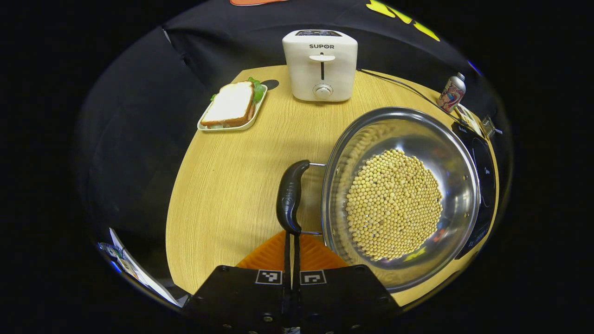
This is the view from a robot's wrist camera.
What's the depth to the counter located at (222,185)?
21.6 cm.
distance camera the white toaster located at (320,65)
It's about 17.7 cm away.
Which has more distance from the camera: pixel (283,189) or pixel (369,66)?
Pixel (369,66) sits farther back.
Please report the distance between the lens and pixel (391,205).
Roughly 17.1 cm from the viewpoint.
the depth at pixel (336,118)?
Depth: 24.7 cm.
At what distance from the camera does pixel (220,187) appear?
Estimated at 21.5 cm.
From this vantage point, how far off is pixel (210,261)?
About 16.3 cm.
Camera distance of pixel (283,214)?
Roughly 12.6 cm.
